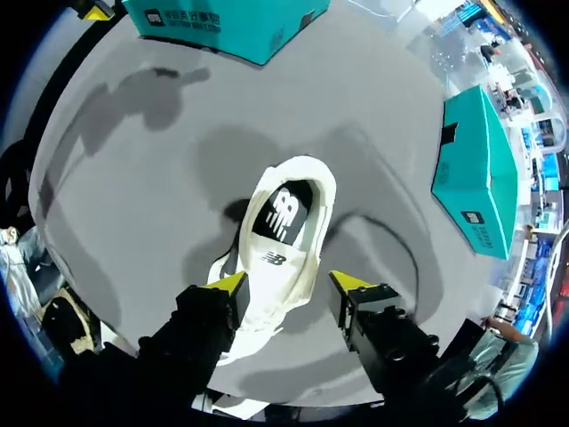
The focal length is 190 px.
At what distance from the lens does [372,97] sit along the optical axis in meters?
0.28

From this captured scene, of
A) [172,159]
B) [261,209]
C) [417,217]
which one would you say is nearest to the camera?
[261,209]

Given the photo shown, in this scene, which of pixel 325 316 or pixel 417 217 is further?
pixel 417 217

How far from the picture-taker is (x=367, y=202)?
28.3 cm

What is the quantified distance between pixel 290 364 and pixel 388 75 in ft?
2.05

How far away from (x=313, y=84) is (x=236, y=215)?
0.24 meters

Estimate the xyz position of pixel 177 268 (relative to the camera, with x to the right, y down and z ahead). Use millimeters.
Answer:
(-166, 94, 235)

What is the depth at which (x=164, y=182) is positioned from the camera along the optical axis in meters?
0.23

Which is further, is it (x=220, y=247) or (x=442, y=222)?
(x=442, y=222)

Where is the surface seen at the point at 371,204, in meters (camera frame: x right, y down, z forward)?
(0.133, -0.001, 0.284)

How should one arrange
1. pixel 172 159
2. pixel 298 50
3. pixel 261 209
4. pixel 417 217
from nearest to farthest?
pixel 261 209, pixel 172 159, pixel 298 50, pixel 417 217

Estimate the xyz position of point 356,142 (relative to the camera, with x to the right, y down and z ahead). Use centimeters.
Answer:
(10.8, -10.0, 27.9)

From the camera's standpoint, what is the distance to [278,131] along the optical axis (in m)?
0.26

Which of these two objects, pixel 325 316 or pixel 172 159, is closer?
pixel 172 159

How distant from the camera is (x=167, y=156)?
232 mm

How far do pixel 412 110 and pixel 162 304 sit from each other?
60.5cm

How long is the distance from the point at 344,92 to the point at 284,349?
46.4 cm

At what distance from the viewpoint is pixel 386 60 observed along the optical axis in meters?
0.29

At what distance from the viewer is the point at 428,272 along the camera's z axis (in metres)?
0.32

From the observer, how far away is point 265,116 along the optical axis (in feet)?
0.84

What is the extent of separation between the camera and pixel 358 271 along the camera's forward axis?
283 millimetres

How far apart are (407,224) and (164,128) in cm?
44.8

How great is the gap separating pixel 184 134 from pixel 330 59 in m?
0.29
